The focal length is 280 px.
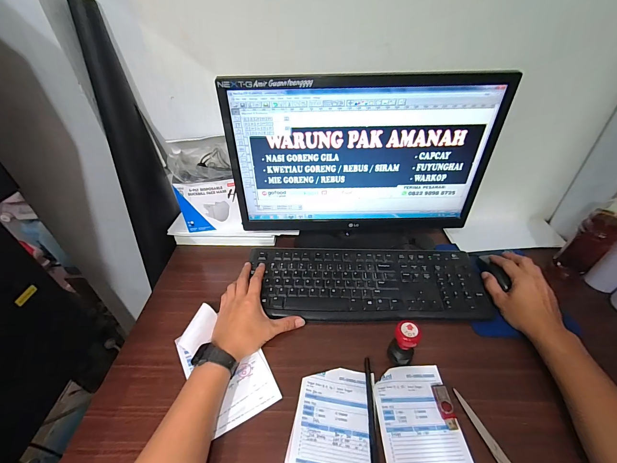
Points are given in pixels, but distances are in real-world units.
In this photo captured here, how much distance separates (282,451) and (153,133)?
1.905 ft

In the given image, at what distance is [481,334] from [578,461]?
16.9 centimetres

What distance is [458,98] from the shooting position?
0.42 meters

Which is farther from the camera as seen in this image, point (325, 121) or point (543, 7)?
point (543, 7)

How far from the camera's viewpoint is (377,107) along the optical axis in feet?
1.39

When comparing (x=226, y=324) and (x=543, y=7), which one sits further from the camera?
(x=543, y=7)

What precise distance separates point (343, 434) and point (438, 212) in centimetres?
40.2

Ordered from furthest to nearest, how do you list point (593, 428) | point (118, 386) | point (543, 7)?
point (543, 7)
point (118, 386)
point (593, 428)

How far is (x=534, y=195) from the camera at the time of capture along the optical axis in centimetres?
67.7

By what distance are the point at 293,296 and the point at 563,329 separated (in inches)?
16.35

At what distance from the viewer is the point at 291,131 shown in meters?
0.45

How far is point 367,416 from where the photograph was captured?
37.3 centimetres

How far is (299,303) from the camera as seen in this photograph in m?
0.50

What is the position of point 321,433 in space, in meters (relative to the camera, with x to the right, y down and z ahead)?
(0.017, 0.262, 0.362)

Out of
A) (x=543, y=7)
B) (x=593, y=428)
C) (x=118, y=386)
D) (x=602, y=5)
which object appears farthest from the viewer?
(x=543, y=7)

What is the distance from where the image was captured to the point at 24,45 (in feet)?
1.39

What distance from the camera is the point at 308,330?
18.58 inches

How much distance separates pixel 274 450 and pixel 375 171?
1.417 ft

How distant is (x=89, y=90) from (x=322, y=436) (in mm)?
644

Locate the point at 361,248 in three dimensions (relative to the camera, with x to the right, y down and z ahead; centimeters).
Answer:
(11.1, 3.5, 58.5)

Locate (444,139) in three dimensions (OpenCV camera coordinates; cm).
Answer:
(22.0, -14.9, 45.1)

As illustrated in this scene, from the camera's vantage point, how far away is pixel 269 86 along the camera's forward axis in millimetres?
402

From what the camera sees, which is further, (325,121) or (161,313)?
(161,313)
